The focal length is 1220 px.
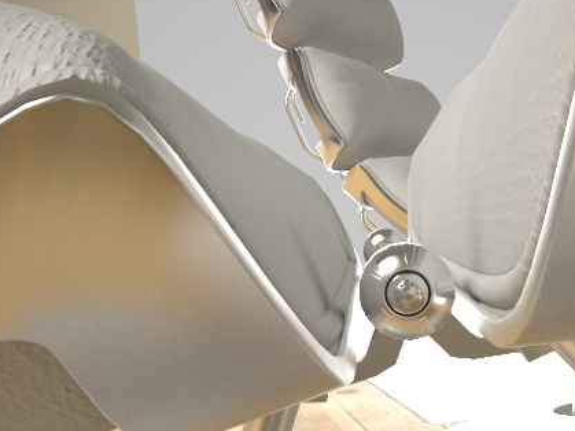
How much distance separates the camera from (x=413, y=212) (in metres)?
0.59

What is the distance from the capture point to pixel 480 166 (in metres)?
0.24

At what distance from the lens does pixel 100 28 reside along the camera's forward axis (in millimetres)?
6817

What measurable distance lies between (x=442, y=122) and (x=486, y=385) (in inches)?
71.4

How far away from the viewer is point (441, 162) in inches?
14.9

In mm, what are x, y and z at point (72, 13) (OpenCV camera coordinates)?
(-1187, -1121, 6803)

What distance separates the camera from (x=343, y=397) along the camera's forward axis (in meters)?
2.25

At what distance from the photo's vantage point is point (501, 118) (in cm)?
21

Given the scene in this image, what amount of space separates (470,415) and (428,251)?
1.71m

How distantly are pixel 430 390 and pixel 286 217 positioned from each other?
2.00 m

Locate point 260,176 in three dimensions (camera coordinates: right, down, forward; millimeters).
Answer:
(-5, -8, 250)

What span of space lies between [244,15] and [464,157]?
3.82 feet

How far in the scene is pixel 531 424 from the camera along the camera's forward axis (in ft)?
4.73

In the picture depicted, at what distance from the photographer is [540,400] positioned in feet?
6.49

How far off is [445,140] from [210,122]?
0.57 ft

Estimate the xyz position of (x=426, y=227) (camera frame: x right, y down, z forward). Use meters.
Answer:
(0.05, 0.00, 0.48)

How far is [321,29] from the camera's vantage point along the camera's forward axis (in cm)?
145
